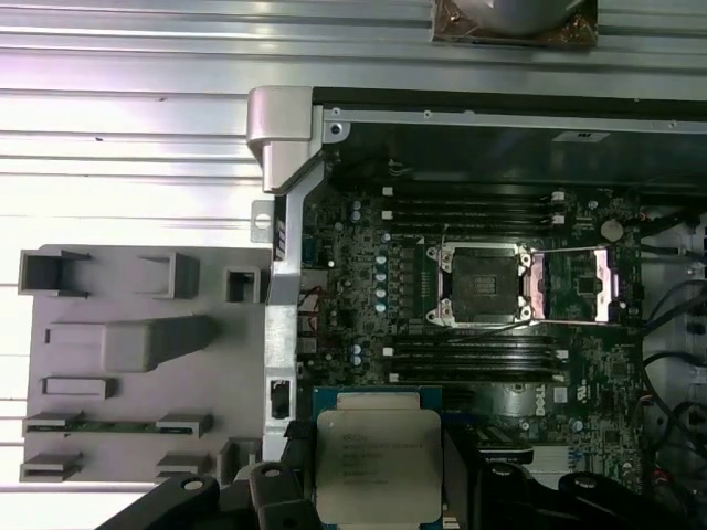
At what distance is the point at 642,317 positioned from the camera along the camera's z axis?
1.270ft

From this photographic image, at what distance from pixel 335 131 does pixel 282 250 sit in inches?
2.85

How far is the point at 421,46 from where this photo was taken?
1.372 ft

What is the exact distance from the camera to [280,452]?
22.5cm

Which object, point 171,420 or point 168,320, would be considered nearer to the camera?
point 168,320

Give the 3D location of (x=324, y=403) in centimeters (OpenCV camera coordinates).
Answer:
(-1.0, 4.5, 14.6)

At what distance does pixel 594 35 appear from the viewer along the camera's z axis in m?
0.42

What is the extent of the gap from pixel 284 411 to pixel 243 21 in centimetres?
36.9

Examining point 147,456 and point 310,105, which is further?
point 147,456

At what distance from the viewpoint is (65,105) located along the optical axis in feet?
1.32

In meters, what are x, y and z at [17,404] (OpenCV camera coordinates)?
(-0.300, 0.120, 0.385)

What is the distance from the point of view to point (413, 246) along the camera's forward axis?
38.7 cm

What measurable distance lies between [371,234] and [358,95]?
0.533ft

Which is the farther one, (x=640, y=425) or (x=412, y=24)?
(x=412, y=24)

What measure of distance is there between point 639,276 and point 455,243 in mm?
170

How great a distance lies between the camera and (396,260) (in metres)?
0.39

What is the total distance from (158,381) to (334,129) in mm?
278

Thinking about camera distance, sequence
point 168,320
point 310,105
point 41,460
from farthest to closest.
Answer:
point 41,460
point 168,320
point 310,105

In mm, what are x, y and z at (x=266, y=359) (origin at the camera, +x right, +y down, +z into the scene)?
(-45, 47, 228)

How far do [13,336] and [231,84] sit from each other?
0.30m

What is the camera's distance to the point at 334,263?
384 millimetres

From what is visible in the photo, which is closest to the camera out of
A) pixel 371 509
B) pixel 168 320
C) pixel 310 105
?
pixel 371 509

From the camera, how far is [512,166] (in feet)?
1.14
